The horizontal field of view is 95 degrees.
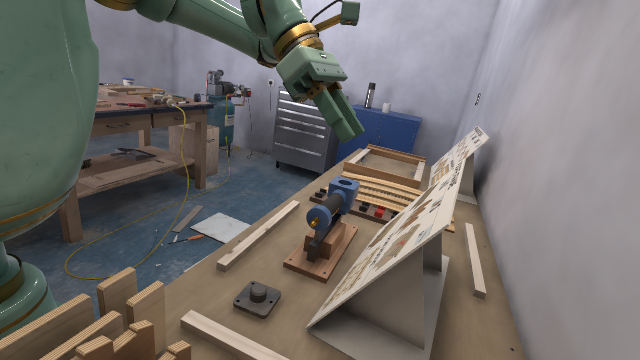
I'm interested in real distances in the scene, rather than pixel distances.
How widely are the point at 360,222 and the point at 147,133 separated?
107.33 inches

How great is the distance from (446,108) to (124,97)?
2917 mm

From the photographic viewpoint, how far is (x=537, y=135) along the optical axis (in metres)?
0.771

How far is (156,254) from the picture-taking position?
6.005 feet

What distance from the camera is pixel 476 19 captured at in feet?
9.188

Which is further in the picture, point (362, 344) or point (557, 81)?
point (557, 81)

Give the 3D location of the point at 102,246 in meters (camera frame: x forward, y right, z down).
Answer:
(1.821, -1.339, 0.409)

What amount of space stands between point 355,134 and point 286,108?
9.710 ft

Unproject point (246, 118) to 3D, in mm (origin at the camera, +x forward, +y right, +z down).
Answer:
(4050, -1006, -842)

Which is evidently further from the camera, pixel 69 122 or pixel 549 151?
pixel 549 151

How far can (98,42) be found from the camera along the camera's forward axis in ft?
10.770

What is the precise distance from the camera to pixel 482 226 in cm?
99.3

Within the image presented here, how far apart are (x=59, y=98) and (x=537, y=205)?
883mm

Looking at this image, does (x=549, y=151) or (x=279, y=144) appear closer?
(x=549, y=151)

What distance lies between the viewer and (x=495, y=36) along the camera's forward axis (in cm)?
226.1

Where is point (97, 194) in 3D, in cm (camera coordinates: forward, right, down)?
(238.5, -179.4, 11.7)

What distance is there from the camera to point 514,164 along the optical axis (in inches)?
35.05

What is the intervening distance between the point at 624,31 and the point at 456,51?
9.050 feet

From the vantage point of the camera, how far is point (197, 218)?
2.288 meters

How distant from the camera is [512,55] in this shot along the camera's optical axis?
1401mm

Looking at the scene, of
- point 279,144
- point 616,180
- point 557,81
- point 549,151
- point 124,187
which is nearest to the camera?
point 616,180

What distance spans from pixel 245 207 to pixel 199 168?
57.1 cm

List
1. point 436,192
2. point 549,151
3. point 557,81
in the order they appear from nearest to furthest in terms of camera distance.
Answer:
1. point 436,192
2. point 549,151
3. point 557,81
